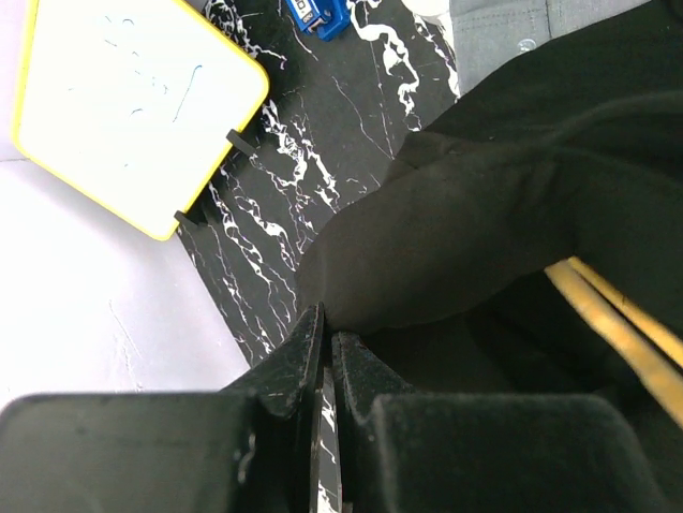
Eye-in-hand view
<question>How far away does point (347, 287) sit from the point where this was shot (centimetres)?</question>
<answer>Depth: 13.9 centimeters.</answer>
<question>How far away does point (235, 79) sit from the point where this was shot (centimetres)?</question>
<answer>Depth: 38.3 centimeters.</answer>
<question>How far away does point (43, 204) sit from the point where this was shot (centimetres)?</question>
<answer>Depth: 52.3 centimeters.</answer>
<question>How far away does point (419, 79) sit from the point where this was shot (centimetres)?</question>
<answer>Depth: 31.9 centimeters.</answer>
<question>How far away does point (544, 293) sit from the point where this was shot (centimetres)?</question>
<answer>Depth: 23.2 centimeters.</answer>
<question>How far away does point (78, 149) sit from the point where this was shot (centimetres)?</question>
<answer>Depth: 48.0 centimeters.</answer>
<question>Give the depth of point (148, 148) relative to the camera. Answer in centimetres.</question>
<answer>Its depth is about 45.8 centimeters.</answer>
